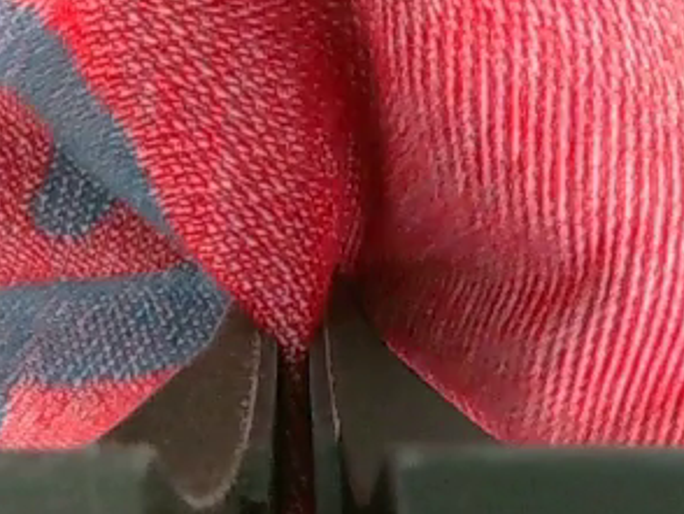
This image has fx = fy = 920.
please estimate depth for the spot at pixel column 91, row 257
Answer in m.
Answer:
0.146 m
Guess how far the spot at pixel column 457, row 94 is from the lens. Answer in m.
Answer:
0.103 m
Along the viewing direction, how far away is the spot at pixel column 657, row 250? Answer in m.
Answer:
0.106 m
